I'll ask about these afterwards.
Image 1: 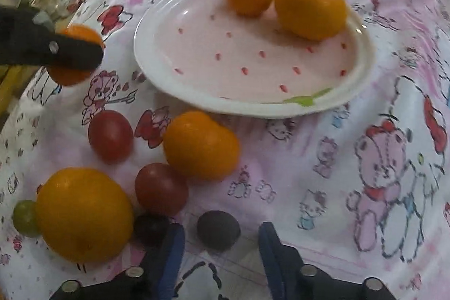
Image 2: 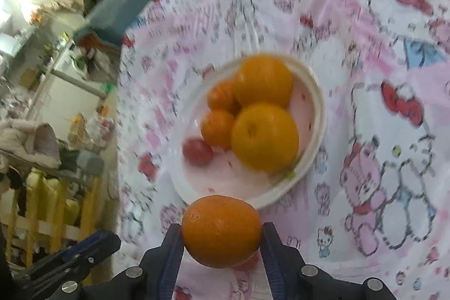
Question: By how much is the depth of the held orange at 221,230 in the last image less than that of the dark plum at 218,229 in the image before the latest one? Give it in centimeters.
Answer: 2.2 cm

